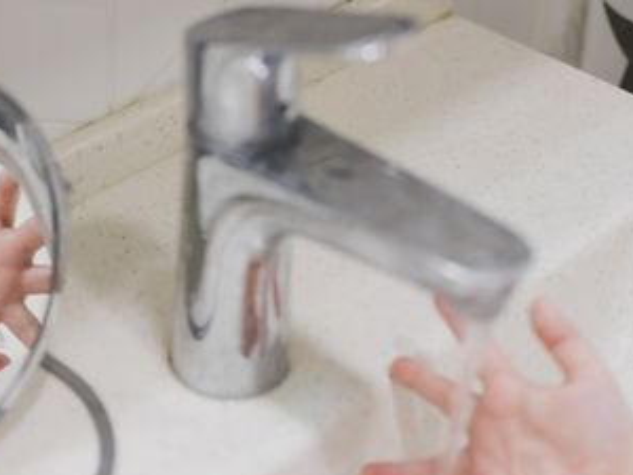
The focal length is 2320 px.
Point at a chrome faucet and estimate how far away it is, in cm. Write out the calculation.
Pixel: (298, 199)
Edge pixels: (247, 9), (285, 372)
Size in pixels = √((285 − 247)² + (372 − 9)²) = 365 px
True size ≈ 14.2 cm
Distance = focal length × true size / size in pixels = 2320 × 14.2 / 365 = 90.3 cm
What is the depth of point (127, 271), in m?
1.060
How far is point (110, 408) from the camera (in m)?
0.991
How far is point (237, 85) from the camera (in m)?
0.897
